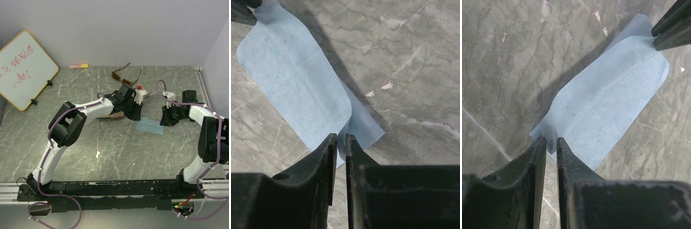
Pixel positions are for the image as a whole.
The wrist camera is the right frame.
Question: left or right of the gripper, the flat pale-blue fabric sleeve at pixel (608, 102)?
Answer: Right.

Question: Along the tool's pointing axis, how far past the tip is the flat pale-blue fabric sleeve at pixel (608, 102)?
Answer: ~42 mm.

